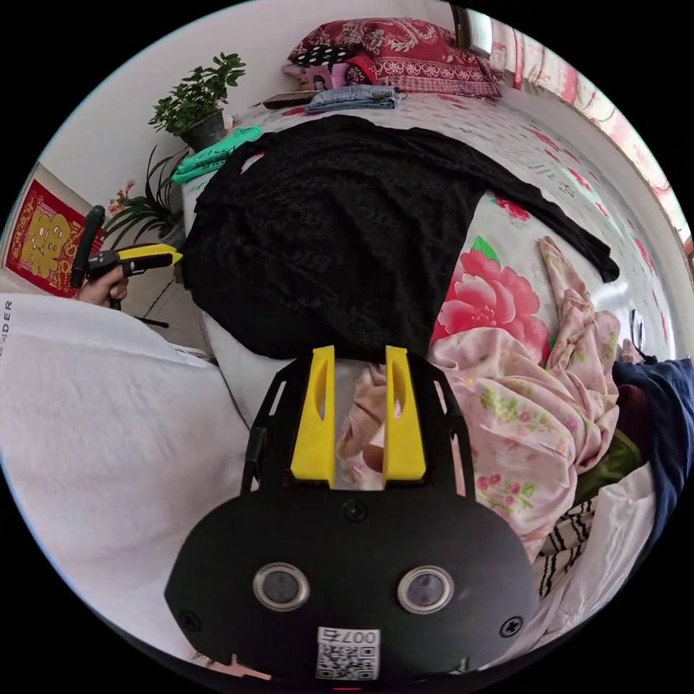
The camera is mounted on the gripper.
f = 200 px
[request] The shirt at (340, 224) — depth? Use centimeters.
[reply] 32.3 cm
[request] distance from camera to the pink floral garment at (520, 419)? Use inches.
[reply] 6.4 in
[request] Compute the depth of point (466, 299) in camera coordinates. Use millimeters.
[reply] 276 mm
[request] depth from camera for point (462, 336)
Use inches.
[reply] 9.7 in
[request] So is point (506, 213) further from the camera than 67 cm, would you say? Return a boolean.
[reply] false
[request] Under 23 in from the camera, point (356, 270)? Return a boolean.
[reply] true
